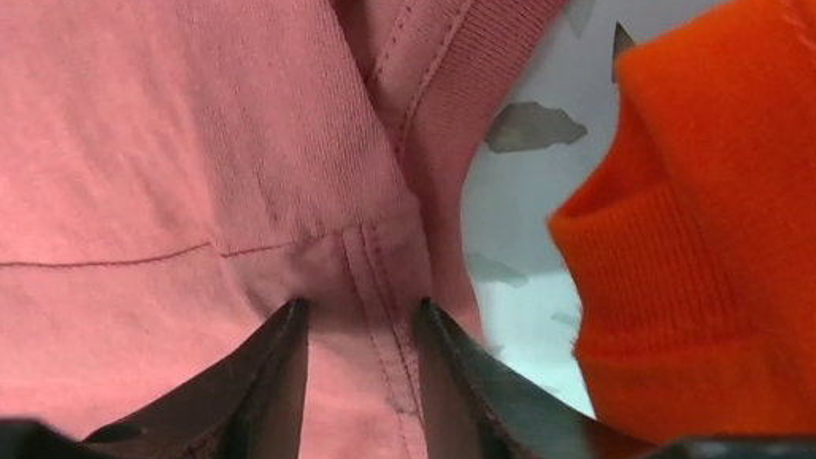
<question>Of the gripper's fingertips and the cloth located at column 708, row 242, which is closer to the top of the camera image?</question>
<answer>the cloth located at column 708, row 242</answer>
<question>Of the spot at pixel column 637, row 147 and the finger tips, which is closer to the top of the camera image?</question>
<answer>the spot at pixel column 637, row 147</answer>
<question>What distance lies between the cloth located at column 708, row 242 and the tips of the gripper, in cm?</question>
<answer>9.5cm</answer>
